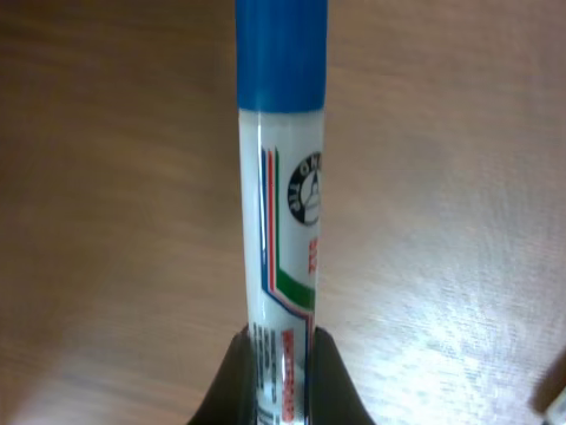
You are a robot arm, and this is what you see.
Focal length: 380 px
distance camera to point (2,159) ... 0.164 m
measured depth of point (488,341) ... 0.166 m
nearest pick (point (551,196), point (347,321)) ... Point (551,196)
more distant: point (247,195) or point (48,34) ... Point (48,34)
